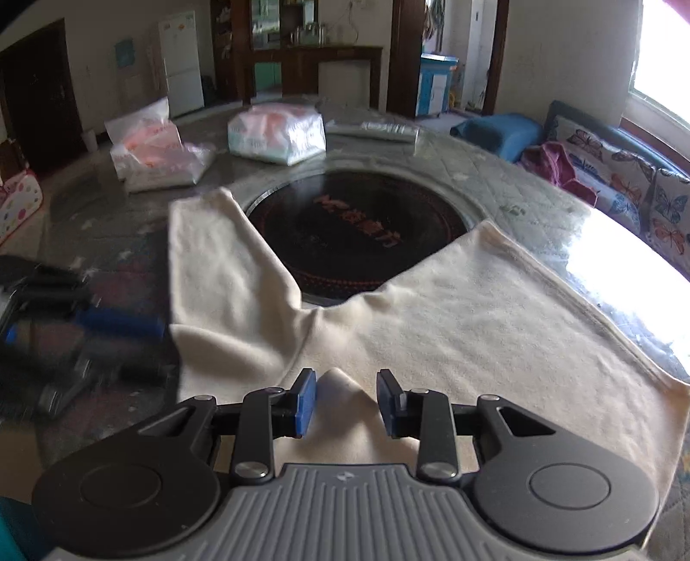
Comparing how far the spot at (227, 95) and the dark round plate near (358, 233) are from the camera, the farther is the spot at (227, 95).
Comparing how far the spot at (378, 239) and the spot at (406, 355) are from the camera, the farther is the spot at (378, 239).
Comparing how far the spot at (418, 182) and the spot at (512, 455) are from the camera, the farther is the spot at (418, 182).
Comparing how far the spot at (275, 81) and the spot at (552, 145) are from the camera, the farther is the spot at (275, 81).
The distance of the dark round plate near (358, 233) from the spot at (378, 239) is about 2.0 centimetres.
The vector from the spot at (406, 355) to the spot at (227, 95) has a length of 478.8 centimetres.
